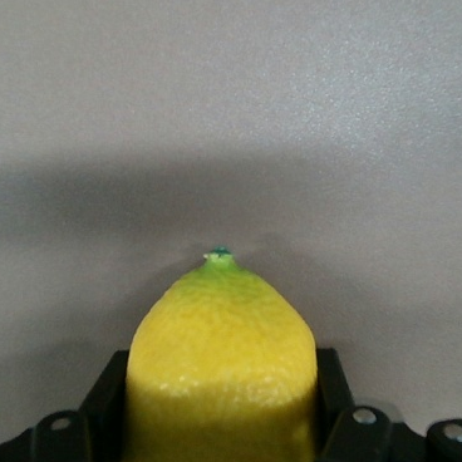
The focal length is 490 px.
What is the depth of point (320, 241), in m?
0.165
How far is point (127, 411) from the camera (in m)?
0.129
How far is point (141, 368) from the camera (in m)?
0.128
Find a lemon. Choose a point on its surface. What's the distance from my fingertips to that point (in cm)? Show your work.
Where the fingertips would meet: pixel (225, 369), depth ≈ 16.4 cm
Lemon: pixel (222, 353), depth ≈ 12.4 cm
Ahead = object depth − fingertip depth = 12.4 − 16.4 = -4.0 cm
Right of the fingertips ≈ 0.2 cm
Down from the fingertips ≈ -1.9 cm
Distance = √(ahead² + right² + down²) = √((-4.0)² + 0.2² + (-1.9)²) = 4.4 cm
